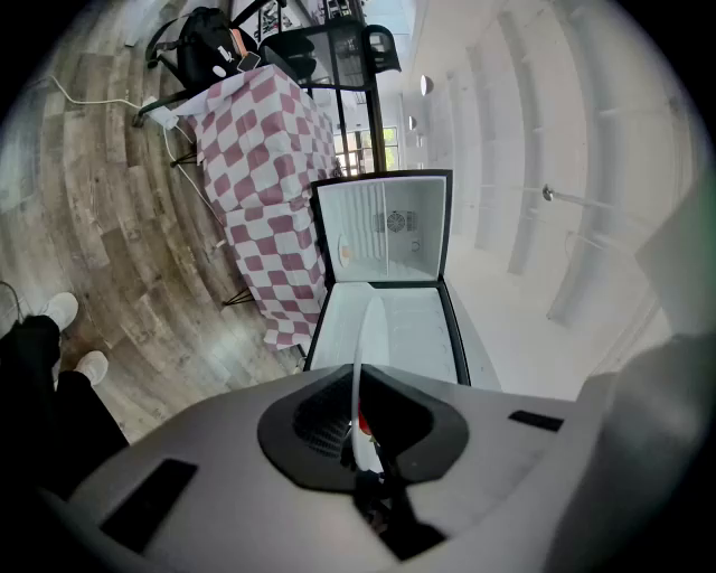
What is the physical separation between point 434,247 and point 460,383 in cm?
47.2

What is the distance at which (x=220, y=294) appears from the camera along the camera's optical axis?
0.887 meters

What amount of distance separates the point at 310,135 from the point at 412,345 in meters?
0.819

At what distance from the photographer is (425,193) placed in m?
0.632

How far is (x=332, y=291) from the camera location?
1.892ft

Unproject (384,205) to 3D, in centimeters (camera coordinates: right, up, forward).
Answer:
(11.1, 33.1, 65.7)

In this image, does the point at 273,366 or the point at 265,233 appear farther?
the point at 273,366

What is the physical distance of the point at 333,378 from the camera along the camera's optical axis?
0.086 meters

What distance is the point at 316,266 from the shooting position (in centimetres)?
61.8

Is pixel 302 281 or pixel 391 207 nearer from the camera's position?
pixel 302 281

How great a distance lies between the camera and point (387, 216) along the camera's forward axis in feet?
2.330

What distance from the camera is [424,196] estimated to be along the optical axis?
64.3 cm

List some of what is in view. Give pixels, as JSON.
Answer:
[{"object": "plate", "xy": [360, 348]}]

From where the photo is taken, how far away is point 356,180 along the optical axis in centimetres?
47.6

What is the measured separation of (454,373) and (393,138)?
130.3 cm

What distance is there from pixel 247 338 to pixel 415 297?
3.966ft

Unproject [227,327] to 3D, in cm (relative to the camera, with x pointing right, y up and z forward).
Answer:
(-85.1, -27.8, 93.1)

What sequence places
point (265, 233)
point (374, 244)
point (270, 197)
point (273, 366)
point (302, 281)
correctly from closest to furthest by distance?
point (270, 197) → point (265, 233) → point (302, 281) → point (374, 244) → point (273, 366)
